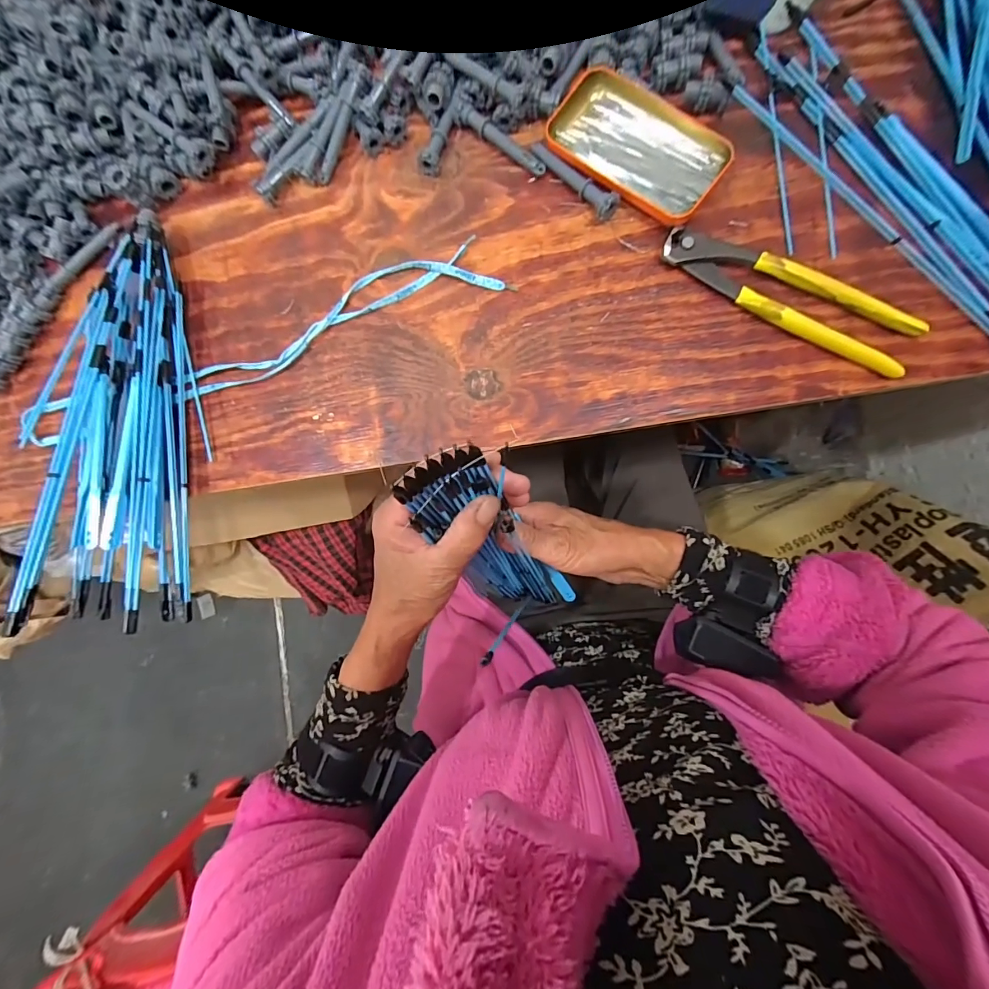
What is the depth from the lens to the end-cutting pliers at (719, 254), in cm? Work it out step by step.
Edges: (662, 257), (905, 369)
Actual span across the line of sight: about 21.0 cm
Apparent span = sqrt((905 - 662)^2 + (369 - 257)^2) = 268 px
Focal length: about 440 px
Depth = focal length * actual span / apparent span = 440 * 21.0 / 268 = 34.5 cm
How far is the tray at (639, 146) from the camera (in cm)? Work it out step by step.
Edges: (564, 97), (709, 193)
Actual span across the line of sight: about 14.6 cm
Apparent span = sqrt((709 - 564)^2 + (193 - 97)^2) = 174 px
Depth = focal length * actual span / apparent span = 440 * 14.6 / 174 = 36.9 cm
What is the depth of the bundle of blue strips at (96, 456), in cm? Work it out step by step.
Edges: (157, 231), (126, 633)
Actual span across the line of sight: about 33.8 cm
Apparent span = sqrt((157 - 126)^2 + (633 - 231)^2) = 403 px
Depth = focal length * actual span / apparent span = 440 * 33.8 / 403 = 36.9 cm
